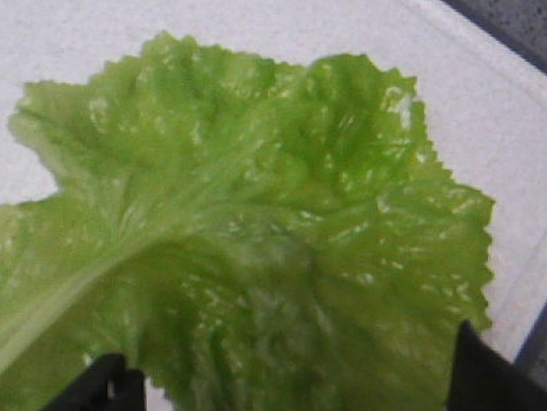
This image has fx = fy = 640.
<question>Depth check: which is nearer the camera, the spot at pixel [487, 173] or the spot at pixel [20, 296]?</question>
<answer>the spot at pixel [20, 296]</answer>
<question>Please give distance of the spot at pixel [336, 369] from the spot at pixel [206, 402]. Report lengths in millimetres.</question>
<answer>36 millimeters</answer>
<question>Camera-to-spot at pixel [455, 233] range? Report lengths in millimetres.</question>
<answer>167 millimeters</answer>
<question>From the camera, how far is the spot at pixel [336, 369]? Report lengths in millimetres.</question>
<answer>152 millimeters</answer>
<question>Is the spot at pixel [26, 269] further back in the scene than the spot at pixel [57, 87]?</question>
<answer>no</answer>
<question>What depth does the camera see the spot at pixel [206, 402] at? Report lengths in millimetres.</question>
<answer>164 millimeters</answer>
